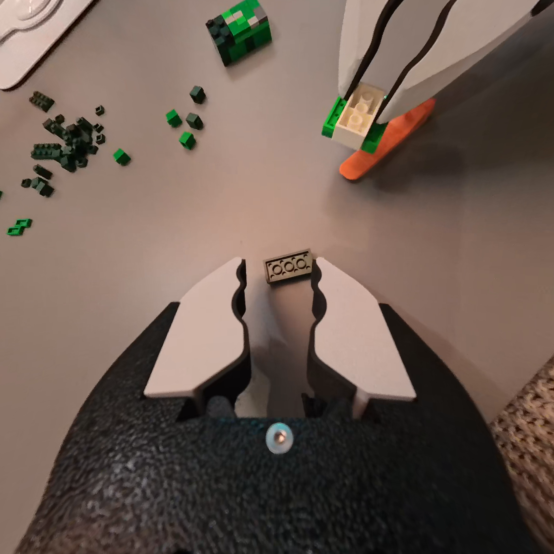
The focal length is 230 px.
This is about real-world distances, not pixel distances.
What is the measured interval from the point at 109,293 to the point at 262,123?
0.185 metres

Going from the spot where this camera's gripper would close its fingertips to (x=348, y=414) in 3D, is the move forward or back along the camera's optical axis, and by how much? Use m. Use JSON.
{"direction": "back", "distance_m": 0.087}

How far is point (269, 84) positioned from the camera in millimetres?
197

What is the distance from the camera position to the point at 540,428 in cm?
12.1

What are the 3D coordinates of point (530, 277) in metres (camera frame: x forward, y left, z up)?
(0.127, -0.139, 0.000)

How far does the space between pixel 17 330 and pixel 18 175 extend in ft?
0.542

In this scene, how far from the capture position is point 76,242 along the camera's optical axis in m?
0.206

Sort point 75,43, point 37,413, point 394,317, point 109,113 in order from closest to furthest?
1. point 394,317
2. point 37,413
3. point 109,113
4. point 75,43

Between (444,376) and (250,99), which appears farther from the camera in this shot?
(250,99)

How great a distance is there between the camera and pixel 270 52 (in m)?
0.204

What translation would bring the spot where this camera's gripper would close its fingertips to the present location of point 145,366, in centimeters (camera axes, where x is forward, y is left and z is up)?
(-7.6, 3.9, -3.6)

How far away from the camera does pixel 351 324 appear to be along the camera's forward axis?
0.084 meters

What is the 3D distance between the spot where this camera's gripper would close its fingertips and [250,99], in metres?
0.154

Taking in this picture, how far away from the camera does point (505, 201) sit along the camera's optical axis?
0.453 feet

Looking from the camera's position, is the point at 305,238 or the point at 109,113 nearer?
the point at 305,238

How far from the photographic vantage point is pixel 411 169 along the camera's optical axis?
0.508ft

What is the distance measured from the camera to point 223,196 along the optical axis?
183 mm

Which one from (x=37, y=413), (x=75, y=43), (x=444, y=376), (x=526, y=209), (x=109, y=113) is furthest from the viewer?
(x=75, y=43)

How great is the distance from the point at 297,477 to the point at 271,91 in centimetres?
24.5

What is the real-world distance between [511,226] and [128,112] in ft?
1.063

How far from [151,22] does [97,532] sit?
396 millimetres

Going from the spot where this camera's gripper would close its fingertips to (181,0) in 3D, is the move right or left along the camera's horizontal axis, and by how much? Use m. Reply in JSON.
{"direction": "left", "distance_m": 0.103}

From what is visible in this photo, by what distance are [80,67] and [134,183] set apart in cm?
18.6

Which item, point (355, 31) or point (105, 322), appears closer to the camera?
point (355, 31)

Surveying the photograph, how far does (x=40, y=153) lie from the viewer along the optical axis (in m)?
0.236

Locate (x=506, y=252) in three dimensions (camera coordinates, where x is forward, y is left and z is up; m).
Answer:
(0.132, -0.131, 0.014)

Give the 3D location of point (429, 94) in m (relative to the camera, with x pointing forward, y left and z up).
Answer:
(0.108, -0.071, 0.085)
